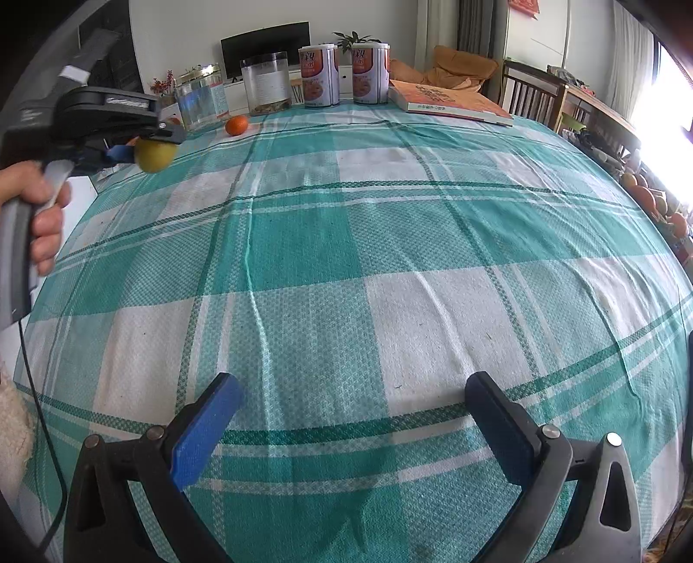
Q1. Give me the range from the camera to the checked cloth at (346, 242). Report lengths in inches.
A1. Estimated at 6.4 inches.

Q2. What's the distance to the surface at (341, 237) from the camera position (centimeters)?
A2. Approximately 16.6 centimeters.

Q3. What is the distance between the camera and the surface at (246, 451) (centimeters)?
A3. Roughly 9.2 centimeters.

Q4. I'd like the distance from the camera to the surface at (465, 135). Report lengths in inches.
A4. Roughly 11.3 inches from the viewpoint.

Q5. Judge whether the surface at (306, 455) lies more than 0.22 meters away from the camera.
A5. no

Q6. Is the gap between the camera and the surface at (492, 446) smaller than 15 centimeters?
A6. yes

